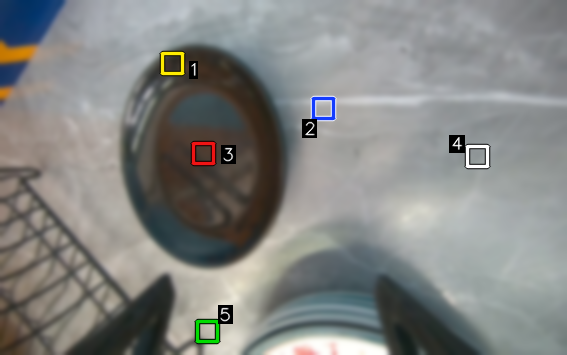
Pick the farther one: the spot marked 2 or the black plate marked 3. the black plate marked 3
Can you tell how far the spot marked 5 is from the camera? 189 mm
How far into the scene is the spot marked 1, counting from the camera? 146 mm
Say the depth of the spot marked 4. 113 mm
